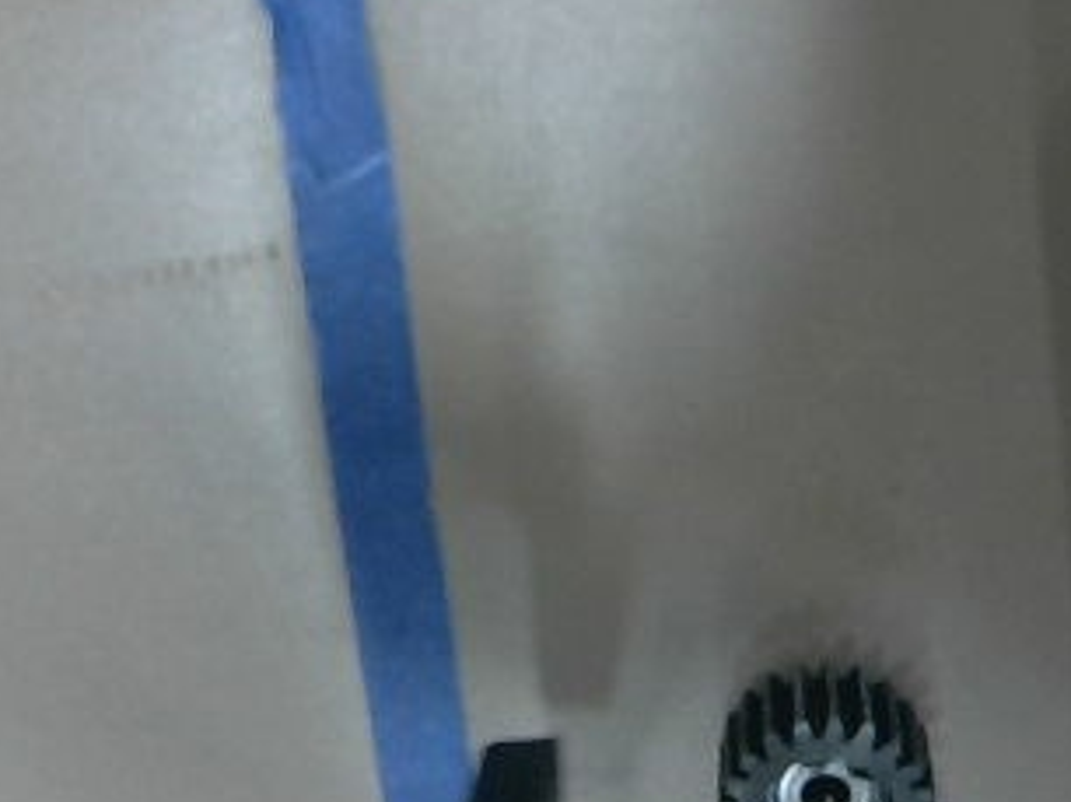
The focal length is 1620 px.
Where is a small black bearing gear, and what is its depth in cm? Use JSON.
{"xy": [827, 775], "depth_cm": 16.2}
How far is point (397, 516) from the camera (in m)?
0.162
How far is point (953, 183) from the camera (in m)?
0.152
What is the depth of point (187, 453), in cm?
16.1
